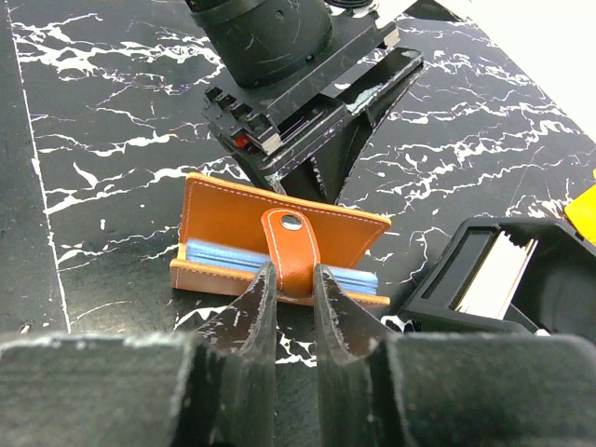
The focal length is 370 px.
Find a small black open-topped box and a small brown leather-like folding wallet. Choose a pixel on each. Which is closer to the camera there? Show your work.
Small black open-topped box: at (553, 300), depth ≈ 27.7 cm
Small brown leather-like folding wallet: at (303, 235), depth ≈ 15.5 cm
Comparison: 15.5 < 27.7
Closer: small brown leather-like folding wallet
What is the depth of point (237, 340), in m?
0.076
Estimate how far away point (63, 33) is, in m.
0.295
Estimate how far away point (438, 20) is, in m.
0.618
